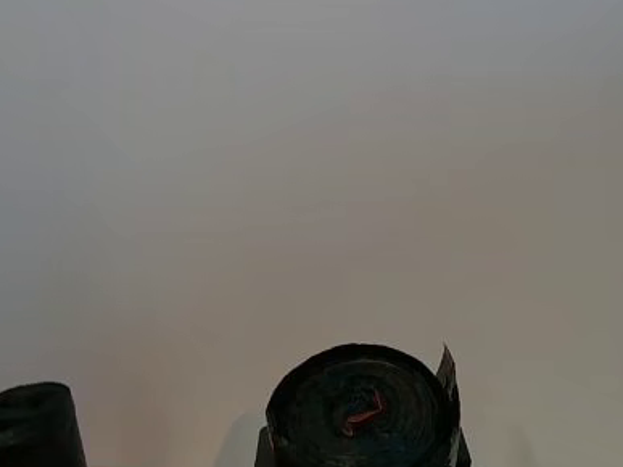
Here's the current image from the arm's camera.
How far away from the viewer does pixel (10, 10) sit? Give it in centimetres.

Close to 46 cm.

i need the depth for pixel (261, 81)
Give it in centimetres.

About 44 cm from the camera.

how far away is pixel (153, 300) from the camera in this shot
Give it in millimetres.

The camera is 503 mm from pixel (153, 300).

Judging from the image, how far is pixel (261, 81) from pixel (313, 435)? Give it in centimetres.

The distance is about 34 cm.

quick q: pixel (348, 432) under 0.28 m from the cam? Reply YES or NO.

YES

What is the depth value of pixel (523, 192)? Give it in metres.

Close to 0.42 m.

